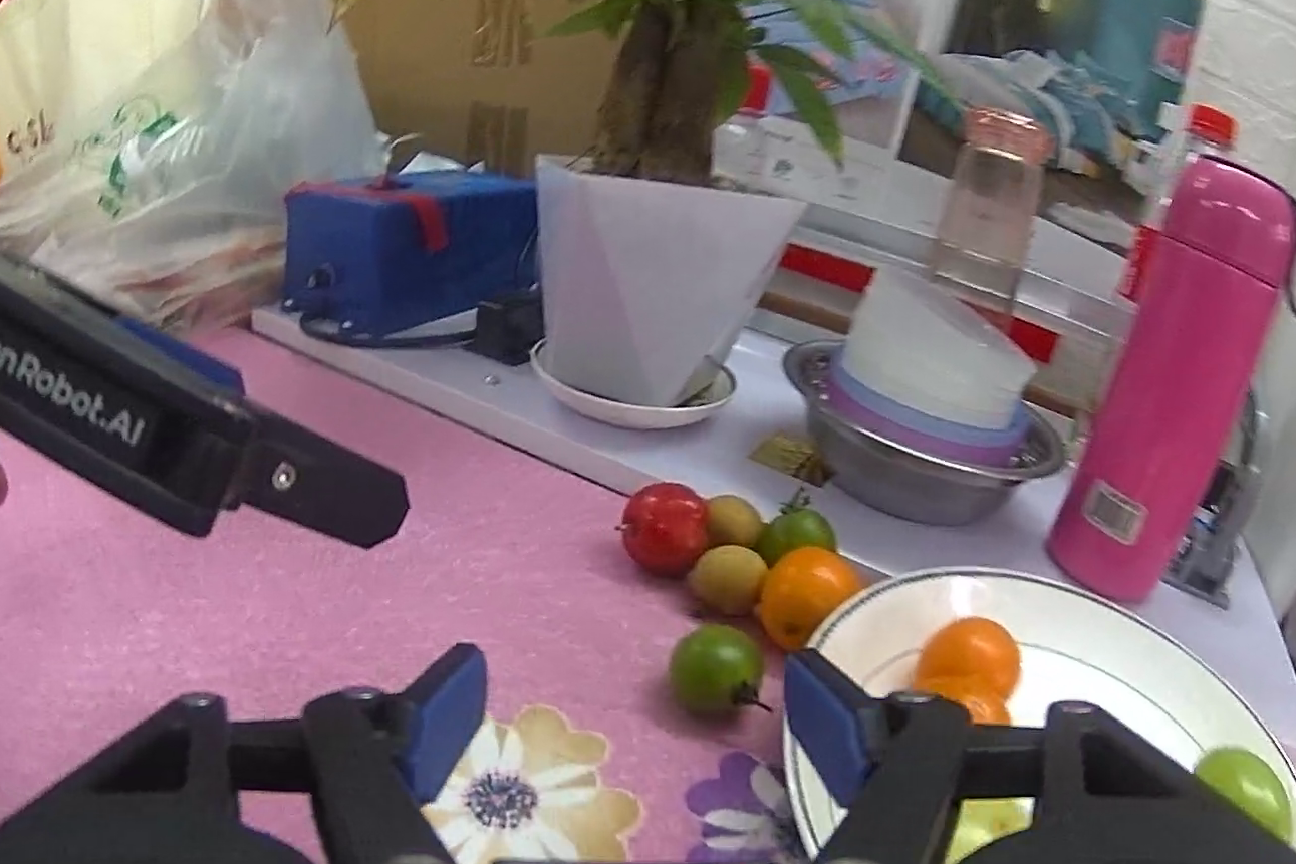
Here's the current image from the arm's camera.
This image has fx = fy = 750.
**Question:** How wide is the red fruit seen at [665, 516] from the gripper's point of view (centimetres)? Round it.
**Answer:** 3 centimetres

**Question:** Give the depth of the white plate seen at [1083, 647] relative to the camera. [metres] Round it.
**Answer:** 0.25 metres

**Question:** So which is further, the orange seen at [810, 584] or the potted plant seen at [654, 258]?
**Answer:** the potted plant

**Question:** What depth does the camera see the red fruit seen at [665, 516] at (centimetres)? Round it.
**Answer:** 28 centimetres

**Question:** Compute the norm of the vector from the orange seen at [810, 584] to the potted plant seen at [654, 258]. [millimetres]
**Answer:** 147 millimetres

